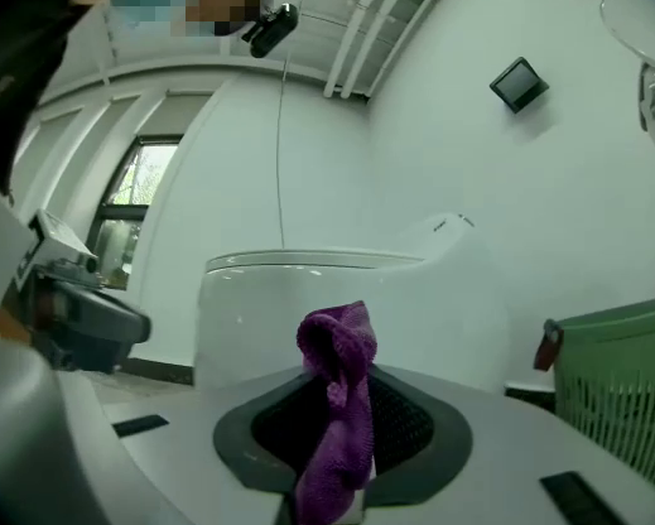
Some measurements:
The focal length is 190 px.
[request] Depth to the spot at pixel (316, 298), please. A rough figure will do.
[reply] about 203 mm
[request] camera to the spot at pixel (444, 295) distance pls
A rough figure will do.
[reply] about 231 mm
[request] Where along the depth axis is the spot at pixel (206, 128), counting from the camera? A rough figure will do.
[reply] about 1222 mm
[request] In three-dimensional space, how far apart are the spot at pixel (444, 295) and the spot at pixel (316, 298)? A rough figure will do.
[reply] about 176 mm
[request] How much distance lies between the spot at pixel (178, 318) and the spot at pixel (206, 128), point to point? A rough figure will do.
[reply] about 1415 mm
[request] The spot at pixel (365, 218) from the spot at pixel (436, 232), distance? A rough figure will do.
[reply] about 919 mm
